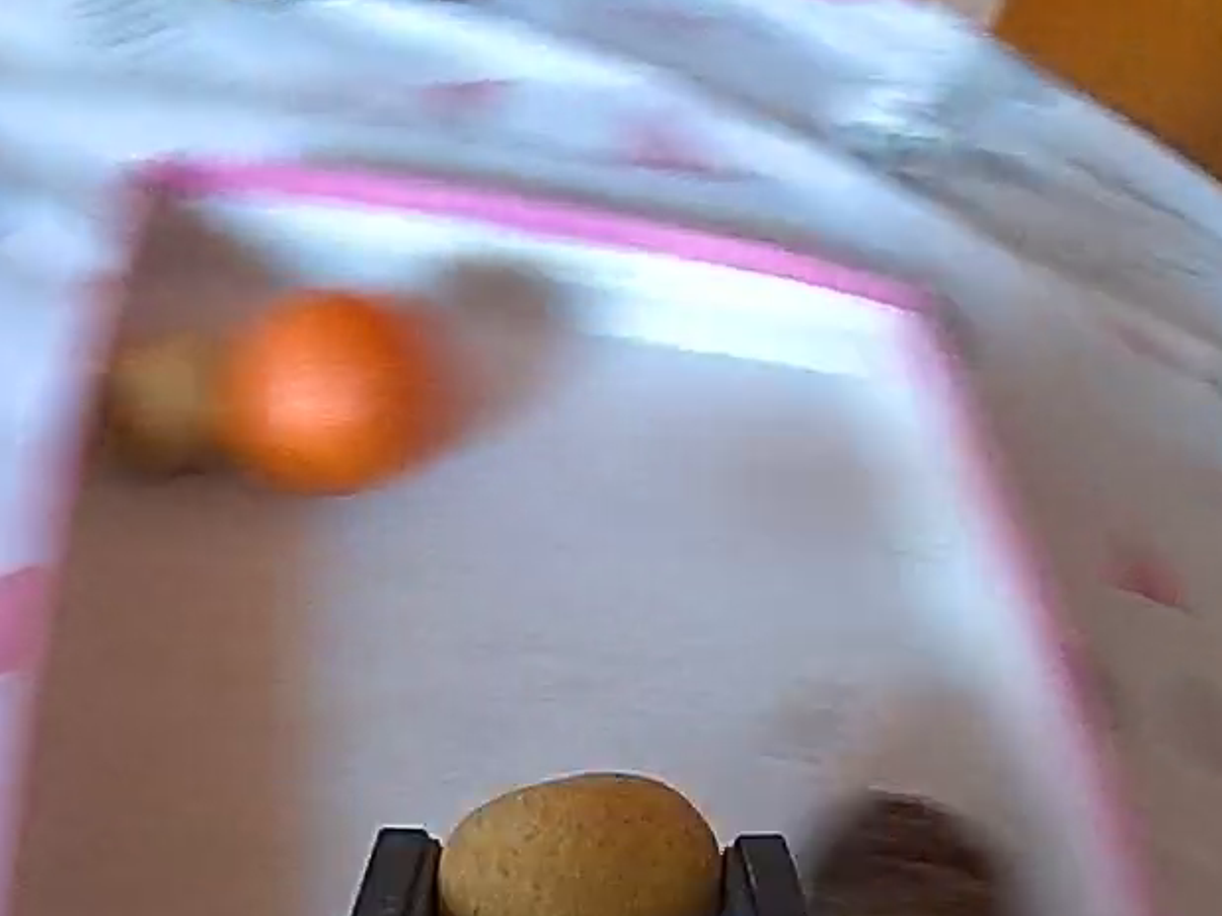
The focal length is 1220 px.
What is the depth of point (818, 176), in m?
0.336
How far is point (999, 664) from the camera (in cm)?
23.8
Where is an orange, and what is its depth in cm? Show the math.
Position in the image: (326, 380)
Edge pixels: (220, 391), (439, 391)
Size in pixels = 439 - 220 = 219 px
Actual size ≈ 3.9 cm
Depth = focal length · actual size / size in pixels = 1220 · 3.9 / 219 = 21.7 cm
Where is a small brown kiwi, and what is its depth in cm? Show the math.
Position in the image: (579, 887)
Edge pixels: (439, 898), (717, 898)
Size in pixels = 717 - 439 = 278 px
Actual size ≈ 2.5 cm
Depth = focal length · actual size / size in pixels = 1220 · 2.5 / 278 = 11.0 cm
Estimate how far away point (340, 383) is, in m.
0.206
